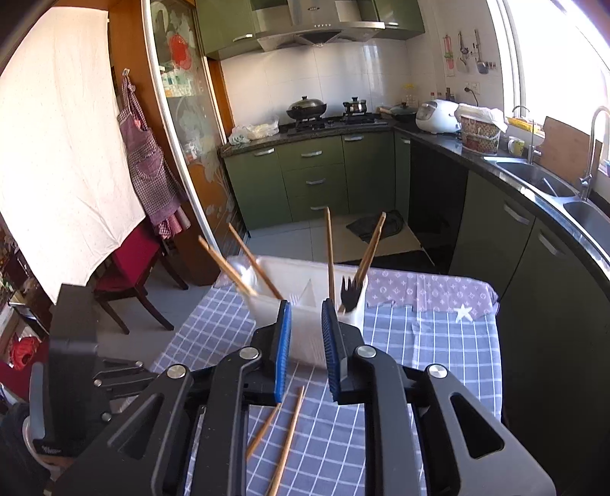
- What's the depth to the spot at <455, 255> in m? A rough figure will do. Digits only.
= 1.0
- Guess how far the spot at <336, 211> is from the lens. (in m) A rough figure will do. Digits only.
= 1.9
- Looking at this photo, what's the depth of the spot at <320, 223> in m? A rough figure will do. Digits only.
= 2.0
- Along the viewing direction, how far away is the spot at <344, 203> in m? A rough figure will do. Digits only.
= 1.9
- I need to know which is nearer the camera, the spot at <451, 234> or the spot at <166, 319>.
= spot at <451, 234>
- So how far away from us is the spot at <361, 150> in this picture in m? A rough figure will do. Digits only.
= 1.6
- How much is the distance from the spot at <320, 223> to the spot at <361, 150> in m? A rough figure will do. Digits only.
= 0.7
